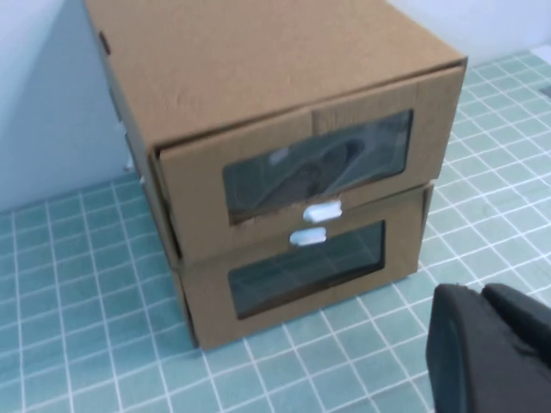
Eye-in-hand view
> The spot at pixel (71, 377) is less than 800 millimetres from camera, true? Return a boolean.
true
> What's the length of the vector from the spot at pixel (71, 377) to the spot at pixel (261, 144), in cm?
34.2
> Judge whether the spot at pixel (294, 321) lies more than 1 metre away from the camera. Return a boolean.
false
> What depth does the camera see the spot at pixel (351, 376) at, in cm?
54.1
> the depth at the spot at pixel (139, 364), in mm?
564
